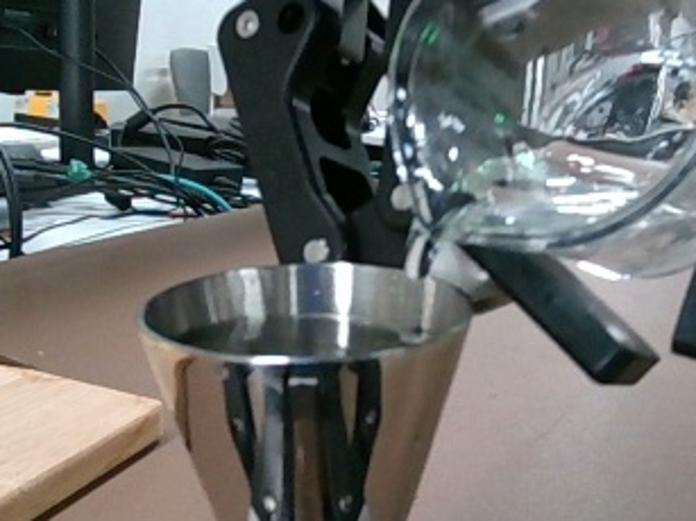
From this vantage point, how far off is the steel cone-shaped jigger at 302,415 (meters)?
0.102 m
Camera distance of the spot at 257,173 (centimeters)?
20.1 cm
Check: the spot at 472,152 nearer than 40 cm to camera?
yep
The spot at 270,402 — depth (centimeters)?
10.2 cm
